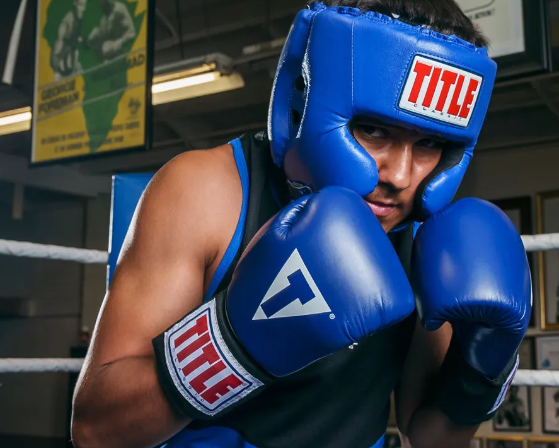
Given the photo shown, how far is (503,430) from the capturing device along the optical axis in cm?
491

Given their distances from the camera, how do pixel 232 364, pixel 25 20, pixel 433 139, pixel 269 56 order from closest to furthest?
pixel 232 364, pixel 433 139, pixel 25 20, pixel 269 56

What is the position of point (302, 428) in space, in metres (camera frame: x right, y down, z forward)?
(0.03, 0.25, 0.94)

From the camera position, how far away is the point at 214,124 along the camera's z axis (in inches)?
233

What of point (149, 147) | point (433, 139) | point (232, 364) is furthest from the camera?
point (149, 147)

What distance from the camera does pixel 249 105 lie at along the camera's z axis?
18.2ft

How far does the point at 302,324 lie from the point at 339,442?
0.28 metres

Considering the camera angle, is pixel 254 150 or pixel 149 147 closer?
pixel 254 150

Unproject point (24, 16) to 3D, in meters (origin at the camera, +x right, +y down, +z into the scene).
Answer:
(-0.97, -0.79, 3.06)

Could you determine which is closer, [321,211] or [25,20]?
[321,211]

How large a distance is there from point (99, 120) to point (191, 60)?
1.53m

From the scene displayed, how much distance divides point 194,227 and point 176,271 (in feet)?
0.18

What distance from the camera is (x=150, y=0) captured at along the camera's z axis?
2592 millimetres

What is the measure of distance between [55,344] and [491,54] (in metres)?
6.43

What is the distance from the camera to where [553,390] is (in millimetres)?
4727

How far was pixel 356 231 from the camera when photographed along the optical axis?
31.4 inches

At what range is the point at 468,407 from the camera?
0.99 meters

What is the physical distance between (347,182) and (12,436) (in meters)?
7.51

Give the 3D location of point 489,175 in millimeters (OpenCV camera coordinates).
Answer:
(1428, -329, 5162)

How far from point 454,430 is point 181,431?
1.23 feet

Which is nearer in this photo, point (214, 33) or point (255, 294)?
point (255, 294)

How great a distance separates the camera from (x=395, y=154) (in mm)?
942

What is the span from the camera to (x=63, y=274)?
296 inches
